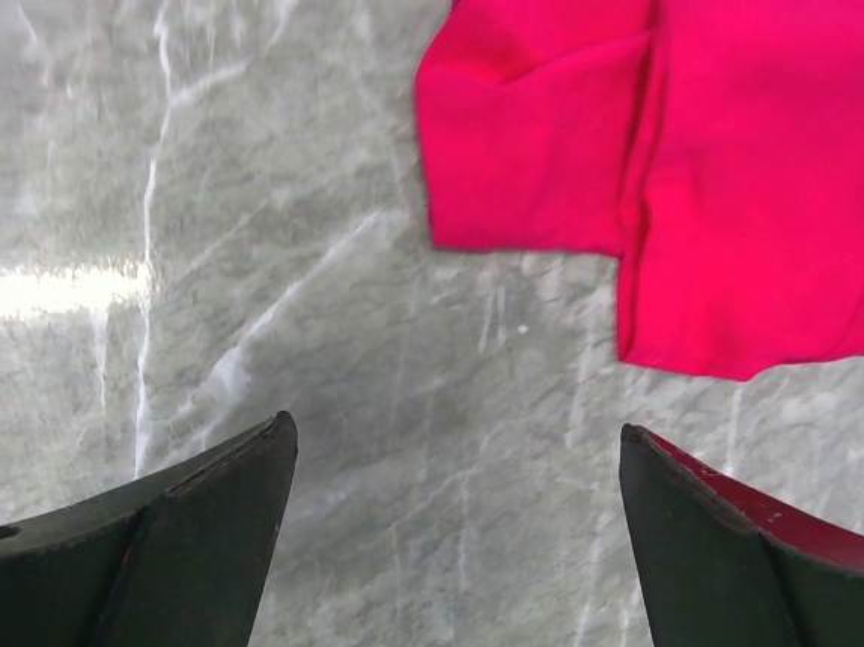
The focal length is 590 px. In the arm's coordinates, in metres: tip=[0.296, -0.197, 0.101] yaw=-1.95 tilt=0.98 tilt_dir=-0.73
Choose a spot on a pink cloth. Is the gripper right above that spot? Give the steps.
Pink cloth: at (757, 151)
Where the gripper would land: (359, 412)
Gap right in the image ~ 0.166 m
Gap up in the image ~ 0.116 m
Image right, in the arm's axes = (cos(yaw), sin(yaw)) = (cos(-1.95), sin(-1.95)) = (-0.370, -0.929)
Image up, in the arm's axes = (-sin(yaw), cos(yaw)) = (0.929, -0.370)
Move = gap right * image right + gap up * image up = 0.166 * (-0.370, -0.929) + 0.116 * (0.929, -0.370) = (0.046, -0.197) m
New position = tip + move = (0.296, -0.197) + (0.046, -0.197) = (0.342, -0.394) m
Distance to move = sqrt(0.046**2 + (-0.197)**2) = 0.202 m
Lined up (within 0.02 m)? 0.202 >= 0.02, so no
